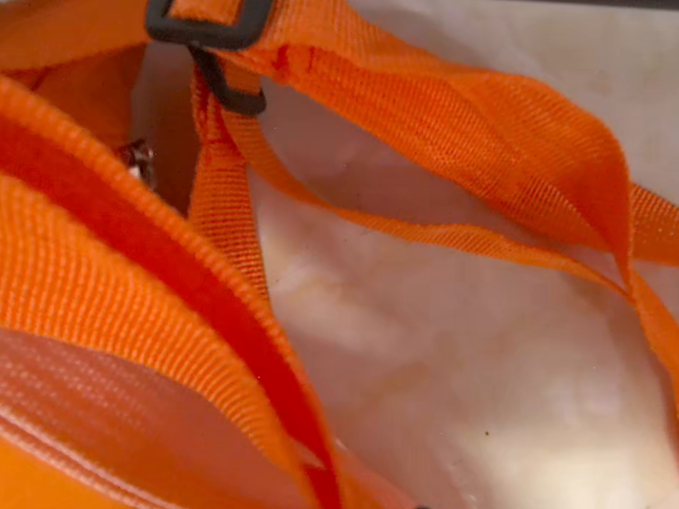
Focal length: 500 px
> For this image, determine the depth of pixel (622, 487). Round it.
Around 15 cm
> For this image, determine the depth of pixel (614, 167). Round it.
Around 11 cm
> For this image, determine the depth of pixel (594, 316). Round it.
Around 15 cm
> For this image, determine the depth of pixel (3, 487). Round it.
Around 11 cm
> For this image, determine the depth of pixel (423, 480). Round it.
Around 14 cm
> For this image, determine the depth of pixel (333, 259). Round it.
Around 14 cm
